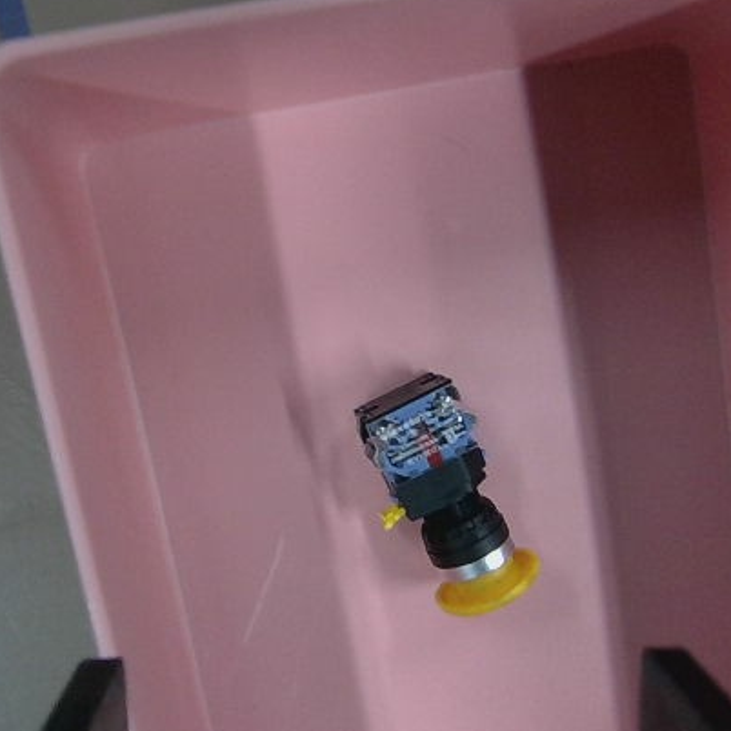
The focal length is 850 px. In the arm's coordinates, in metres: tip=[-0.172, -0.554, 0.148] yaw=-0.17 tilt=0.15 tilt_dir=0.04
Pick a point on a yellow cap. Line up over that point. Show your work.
Yellow cap: pixel (475, 597)
Spot straight below the gripper: (294, 503)
Offset right in the image ≈ 0.057 m
Offset up in the image ≈ -0.029 m
Image right, in the arm's axes = (cos(yaw), sin(yaw)) = (cos(-0.17), sin(-0.17)) = (0.986, -0.169)
Image up, in the arm's axes = (-sin(yaw), cos(yaw)) = (0.169, 0.986)
Move = offset right · image right + offset up · image up = 0.057 · (0.986, -0.169) + (-0.029) · (0.169, 0.986) = (0.051, -0.038) m
New position = tip + move = (-0.172, -0.554) + (0.051, -0.038) = (-0.121, -0.592) m
Distance to move = √(0.051² + (-0.038)²) = 0.064 m
Already lined up (within 0.02 m)? 0.064 ≥ 0.02, so no
